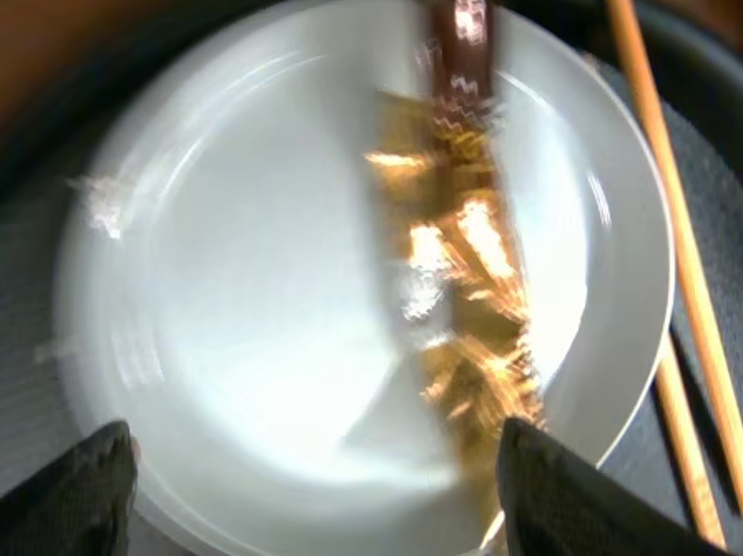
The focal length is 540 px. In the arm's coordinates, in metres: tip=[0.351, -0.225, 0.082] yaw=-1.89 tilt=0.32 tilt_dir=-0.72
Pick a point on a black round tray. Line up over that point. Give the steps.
Black round tray: at (708, 83)
Spot straight below the gripper: (283, 313)
Error right in the image ≈ 0.146 m
Error up in the image ≈ 0.079 m
Image right, in the arm's axes = (cos(yaw), sin(yaw)) = (cos(-1.89), sin(-1.89)) = (-0.314, -0.949)
Image up, in the arm's axes = (-sin(yaw), cos(yaw)) = (0.949, -0.314)
Move = error right * image right + error up * image up = 0.146 * (-0.314, -0.949) + 0.079 * (0.949, -0.314) = (0.029, -0.163) m
Goal = tip + move = (0.351, -0.225) + (0.029, -0.163) = (0.380, -0.388) m
Length of the move = sqrt(0.029^2 + (-0.163)^2) = 0.166 m
Lined up before moving (within 0.02 m)? 0.166 >= 0.02, so no
